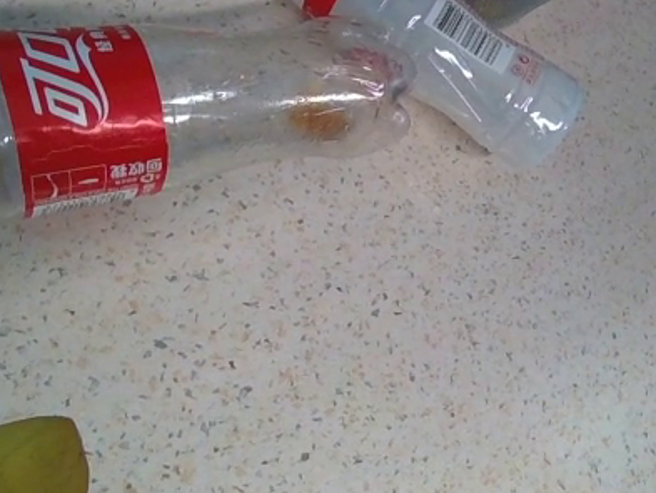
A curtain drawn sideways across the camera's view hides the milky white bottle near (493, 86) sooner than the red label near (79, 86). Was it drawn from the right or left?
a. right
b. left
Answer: a
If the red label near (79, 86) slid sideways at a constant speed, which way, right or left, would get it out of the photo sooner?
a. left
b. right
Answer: a
